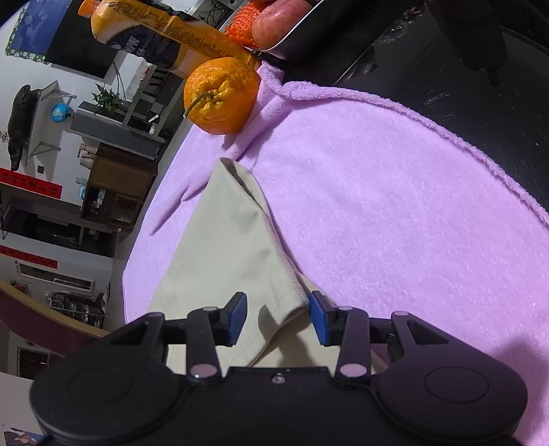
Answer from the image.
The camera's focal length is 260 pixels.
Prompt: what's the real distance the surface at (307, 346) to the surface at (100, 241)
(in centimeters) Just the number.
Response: 476

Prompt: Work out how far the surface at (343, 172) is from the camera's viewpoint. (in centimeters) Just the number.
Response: 18

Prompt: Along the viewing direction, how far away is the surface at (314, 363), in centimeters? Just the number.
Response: 14

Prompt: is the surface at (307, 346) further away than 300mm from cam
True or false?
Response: False.

